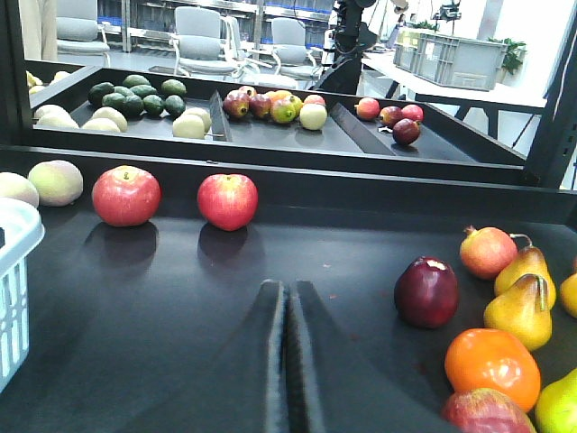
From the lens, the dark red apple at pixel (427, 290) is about 53.4 cm away.
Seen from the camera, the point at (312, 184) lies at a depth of 84.3 cm.
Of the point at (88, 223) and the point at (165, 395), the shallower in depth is the point at (165, 395).
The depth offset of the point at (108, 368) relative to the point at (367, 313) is -13.2 cm.
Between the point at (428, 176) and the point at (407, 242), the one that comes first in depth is the point at (407, 242).
